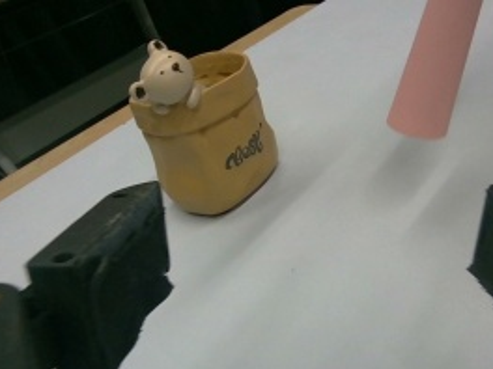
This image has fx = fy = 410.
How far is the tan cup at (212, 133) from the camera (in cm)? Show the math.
True span ≈ 7.1 cm
Edge pixels: (154, 157), (262, 114)
Apparent span = √((262 − 154)² + (157 − 114)²) = 116 px
Depth = focal length × true span / apparent span = 410 × 7.1 / 116 = 25.1 cm
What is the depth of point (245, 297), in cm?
21.0
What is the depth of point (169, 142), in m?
0.23
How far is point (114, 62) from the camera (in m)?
1.66
